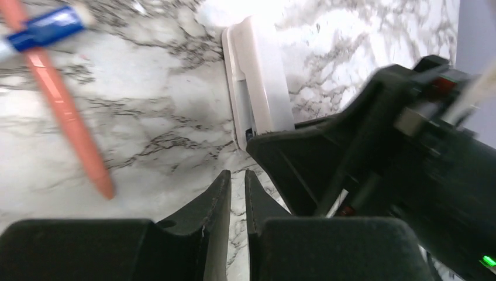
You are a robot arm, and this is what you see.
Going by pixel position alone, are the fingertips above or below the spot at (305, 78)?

below

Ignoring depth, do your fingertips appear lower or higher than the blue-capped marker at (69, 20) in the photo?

lower

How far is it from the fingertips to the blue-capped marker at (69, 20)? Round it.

approx 12 cm

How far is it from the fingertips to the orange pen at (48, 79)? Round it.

approx 12 cm

